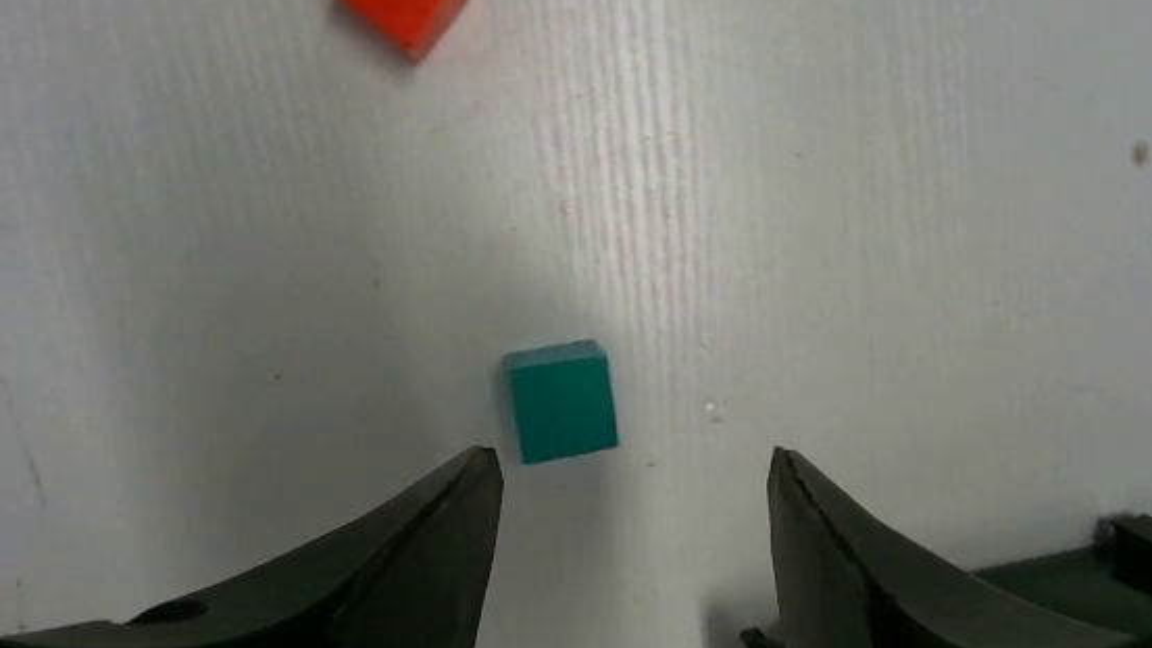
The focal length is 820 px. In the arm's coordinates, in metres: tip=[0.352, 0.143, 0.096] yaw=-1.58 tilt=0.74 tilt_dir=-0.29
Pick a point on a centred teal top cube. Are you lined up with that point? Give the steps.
Centred teal top cube: pixel (563, 399)
Spot straight below the gripper: (585, 402)
Gap right in the image ≈ -0.006 m
Gap up in the image ≈ 0.001 m
Image right, in the arm's axes = (cos(yaw), sin(yaw)) = (cos(-1.58), sin(-1.58)) = (-0.009, -1.000)
Image up, in the arm's axes = (-sin(yaw), cos(yaw)) = (1.000, -0.009)
Move = gap right × image right + gap up × image up = -0.006 × (-0.009, -1.000) + 0.001 × (1.000, -0.009) = (0.001, 0.006) m
Target = tip + move = (0.352, 0.143) + (0.001, 0.006) = (0.353, 0.149) m
Length of the move = √(0.001² + 0.006²) = 0.006 m
Lined up (within 0.02 m)? 0.006 < 0.02, so yes
